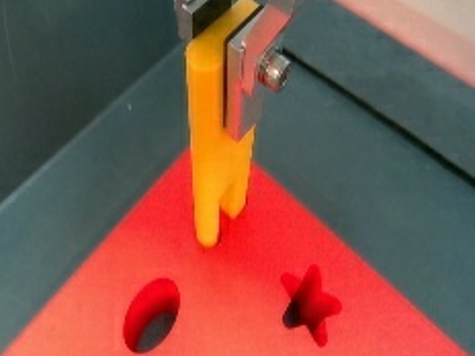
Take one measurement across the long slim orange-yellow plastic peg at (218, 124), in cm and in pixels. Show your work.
Physical span ≈ 10.9 cm
Endpoints: (215, 242), (222, 17)
Span in the image = √((222 − 215)² + (242 − 17)²) = 225 px
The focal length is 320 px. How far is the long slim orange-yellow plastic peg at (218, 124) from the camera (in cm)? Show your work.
Depth = focal length × physical span / span in the image = 320 × 10.9 / 225 = 15.5 cm
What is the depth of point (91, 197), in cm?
27.3
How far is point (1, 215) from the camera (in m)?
0.260
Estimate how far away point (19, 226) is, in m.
0.257
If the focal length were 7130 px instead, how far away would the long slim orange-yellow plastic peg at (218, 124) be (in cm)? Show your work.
Depth = focal length × physical span / span in the image = 7130 × 10.9 / 225 = 345.4 cm
